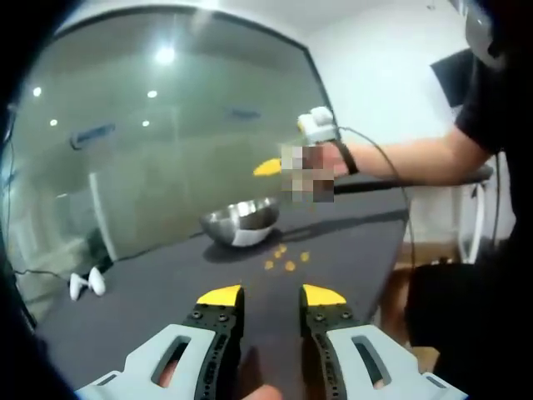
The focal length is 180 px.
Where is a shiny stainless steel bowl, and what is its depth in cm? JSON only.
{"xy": [241, 225], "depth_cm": 34.4}
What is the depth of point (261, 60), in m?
0.96
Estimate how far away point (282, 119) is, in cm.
107.7
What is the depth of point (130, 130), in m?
0.52
